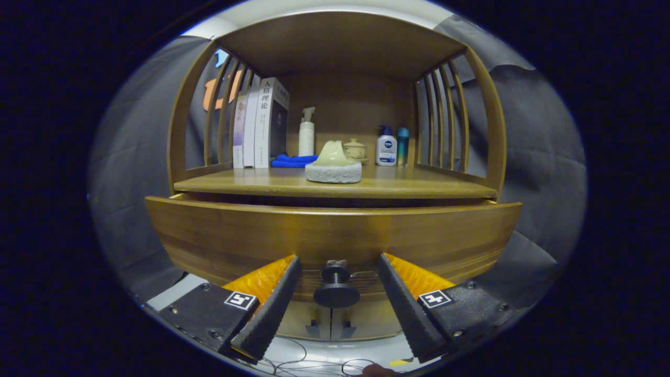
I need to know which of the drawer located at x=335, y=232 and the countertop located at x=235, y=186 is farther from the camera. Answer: The countertop, by depth.
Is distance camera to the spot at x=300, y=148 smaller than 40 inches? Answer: yes
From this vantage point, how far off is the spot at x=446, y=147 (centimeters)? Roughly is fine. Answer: 35 centimeters from the camera.
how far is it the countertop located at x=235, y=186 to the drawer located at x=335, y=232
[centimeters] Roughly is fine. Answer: My estimate is 13 centimeters.
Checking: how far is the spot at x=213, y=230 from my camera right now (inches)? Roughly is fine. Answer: Looks like 5 inches.
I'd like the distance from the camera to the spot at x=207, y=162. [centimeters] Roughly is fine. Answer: 26 centimeters.
